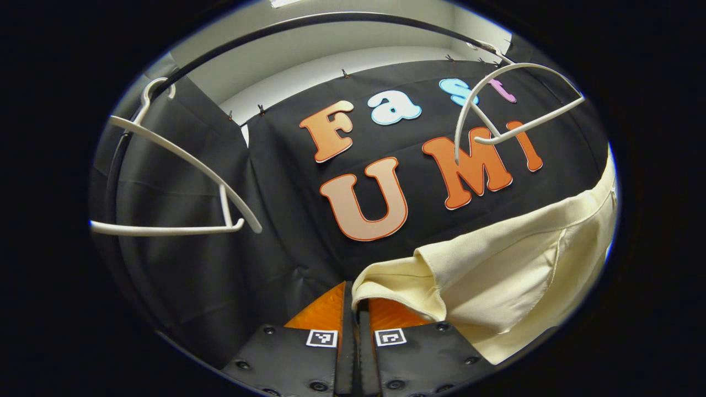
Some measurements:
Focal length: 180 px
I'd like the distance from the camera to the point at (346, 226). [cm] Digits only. 69
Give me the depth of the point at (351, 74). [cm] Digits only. 77
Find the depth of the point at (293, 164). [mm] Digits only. 801
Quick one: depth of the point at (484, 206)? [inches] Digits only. 20
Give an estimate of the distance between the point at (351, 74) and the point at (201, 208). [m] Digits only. 1.04
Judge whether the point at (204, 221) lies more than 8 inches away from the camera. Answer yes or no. Yes.
